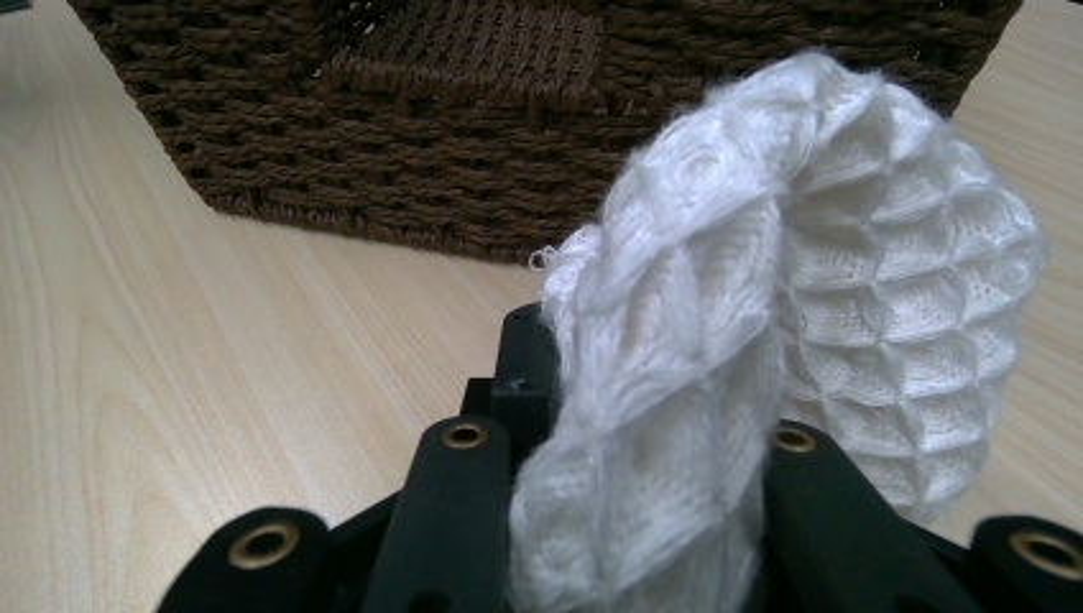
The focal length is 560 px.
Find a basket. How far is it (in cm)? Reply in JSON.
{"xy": [427, 123], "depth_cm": 17.3}
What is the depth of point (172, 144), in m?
0.208
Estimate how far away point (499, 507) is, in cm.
6.3
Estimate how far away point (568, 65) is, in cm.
29.3
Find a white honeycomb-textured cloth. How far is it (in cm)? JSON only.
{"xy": [818, 277], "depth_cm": 9.0}
